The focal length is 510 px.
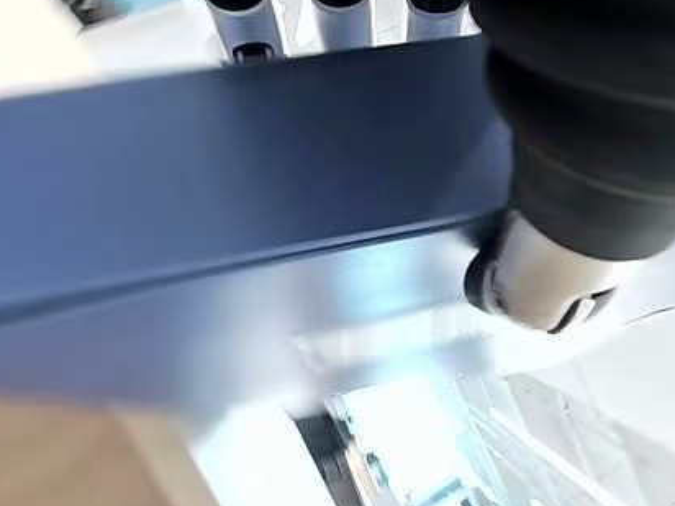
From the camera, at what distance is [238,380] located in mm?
221

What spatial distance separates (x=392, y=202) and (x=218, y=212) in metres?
0.036

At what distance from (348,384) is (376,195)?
0.666 ft

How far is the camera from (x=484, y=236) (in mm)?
116

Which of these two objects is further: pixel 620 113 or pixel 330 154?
pixel 330 154

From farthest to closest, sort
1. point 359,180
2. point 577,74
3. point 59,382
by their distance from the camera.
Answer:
1. point 59,382
2. point 359,180
3. point 577,74

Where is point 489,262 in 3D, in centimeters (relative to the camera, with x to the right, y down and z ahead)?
(3.6, 0.2, 11.7)

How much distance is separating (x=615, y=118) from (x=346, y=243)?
0.187ft

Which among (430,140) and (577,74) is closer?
(577,74)

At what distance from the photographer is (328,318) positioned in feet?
0.509

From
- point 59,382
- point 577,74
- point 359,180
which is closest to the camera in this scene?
point 577,74

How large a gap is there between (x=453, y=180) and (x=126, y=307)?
0.076m

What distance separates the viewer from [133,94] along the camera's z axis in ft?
0.383

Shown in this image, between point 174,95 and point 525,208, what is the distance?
7.9 centimetres

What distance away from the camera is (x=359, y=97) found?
0.376ft

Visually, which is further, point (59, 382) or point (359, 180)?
point (59, 382)

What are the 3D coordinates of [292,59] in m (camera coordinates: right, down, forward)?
(-0.010, -0.045, 0.118)

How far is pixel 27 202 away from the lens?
0.367 feet

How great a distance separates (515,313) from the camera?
116mm

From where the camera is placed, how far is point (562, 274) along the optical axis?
94mm

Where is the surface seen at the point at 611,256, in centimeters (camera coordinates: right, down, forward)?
(4.8, 0.1, 8.5)

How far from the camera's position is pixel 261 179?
11.0cm

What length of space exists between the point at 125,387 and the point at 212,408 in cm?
8.8
